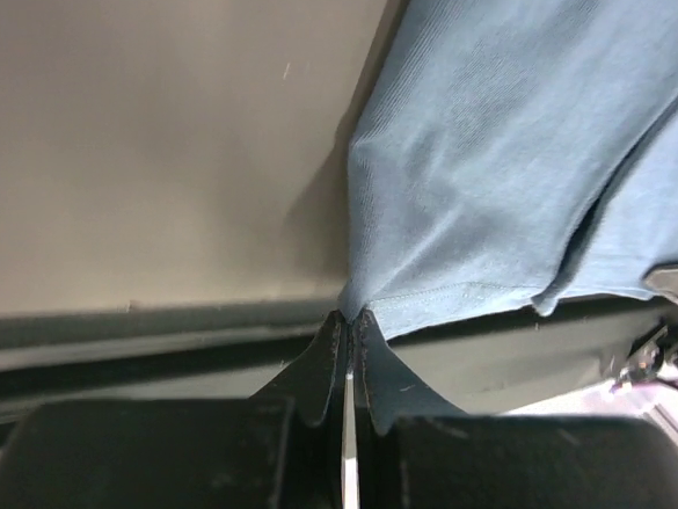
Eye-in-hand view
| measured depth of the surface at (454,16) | 4 in. |
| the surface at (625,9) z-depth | 5 in. |
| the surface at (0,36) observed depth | 3 in. |
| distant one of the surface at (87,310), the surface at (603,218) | The surface at (603,218). |
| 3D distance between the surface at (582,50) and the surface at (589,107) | 1 in. |
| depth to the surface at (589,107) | 6 in. |
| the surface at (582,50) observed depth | 5 in. |
